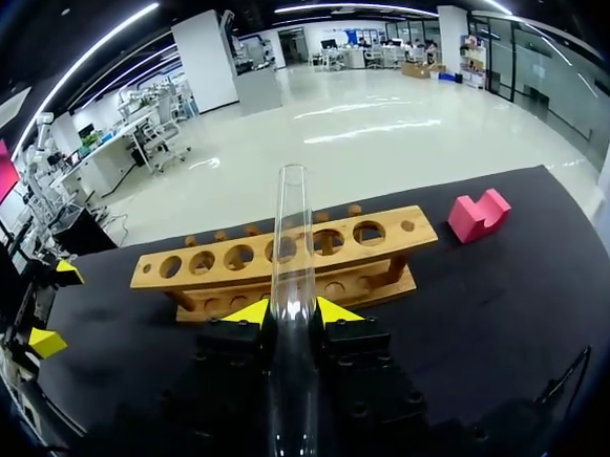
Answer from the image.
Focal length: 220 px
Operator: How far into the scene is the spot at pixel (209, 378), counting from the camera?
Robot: About 6.2 centimeters.
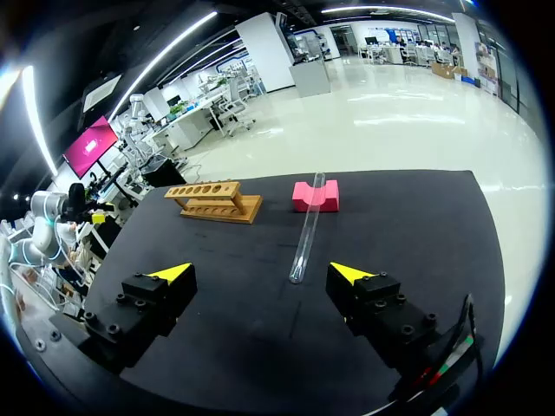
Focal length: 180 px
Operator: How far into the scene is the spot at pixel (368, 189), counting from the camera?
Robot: About 31.2 centimeters.
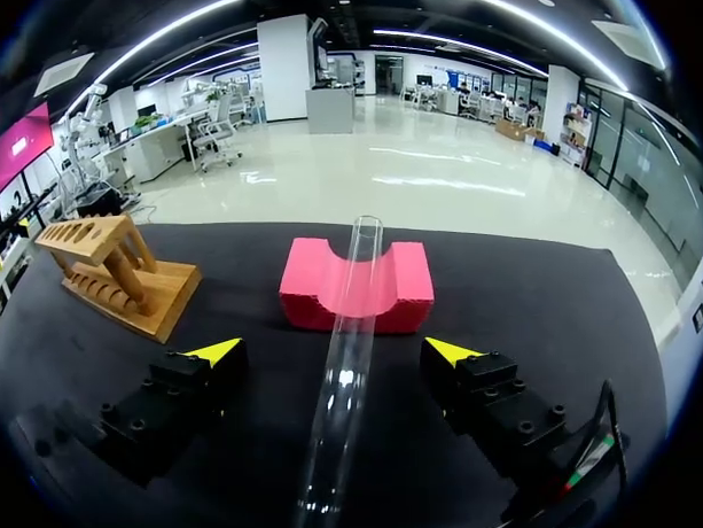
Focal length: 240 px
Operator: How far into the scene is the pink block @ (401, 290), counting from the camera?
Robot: About 12.1 centimeters.
